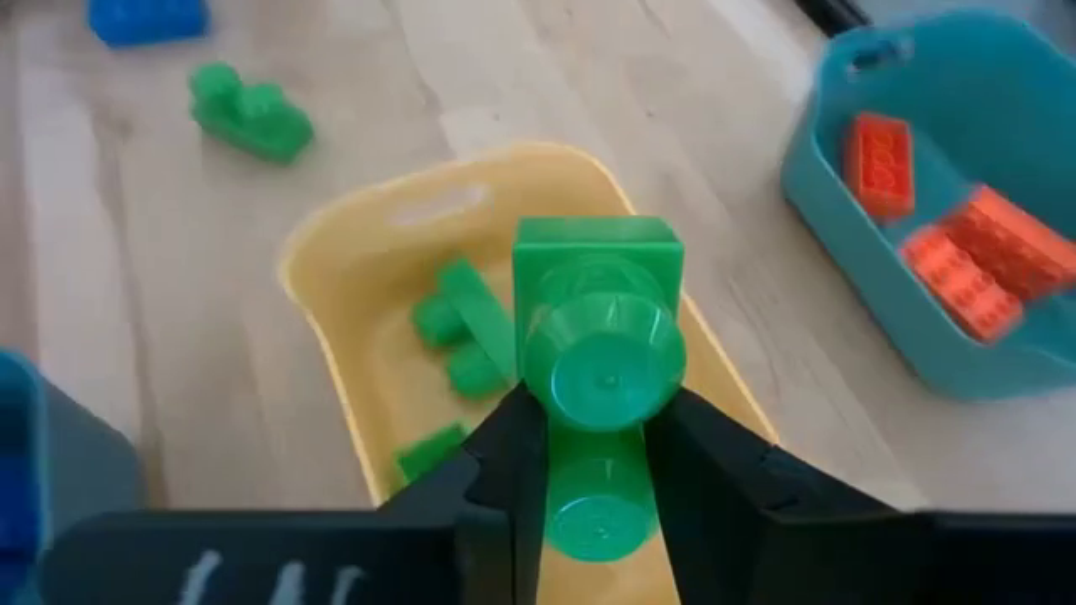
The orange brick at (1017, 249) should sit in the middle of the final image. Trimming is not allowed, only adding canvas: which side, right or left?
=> right
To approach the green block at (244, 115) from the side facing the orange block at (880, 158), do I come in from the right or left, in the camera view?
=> right
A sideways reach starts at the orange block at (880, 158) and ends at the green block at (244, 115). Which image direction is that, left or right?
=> left
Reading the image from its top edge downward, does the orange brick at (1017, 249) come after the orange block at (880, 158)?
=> yes
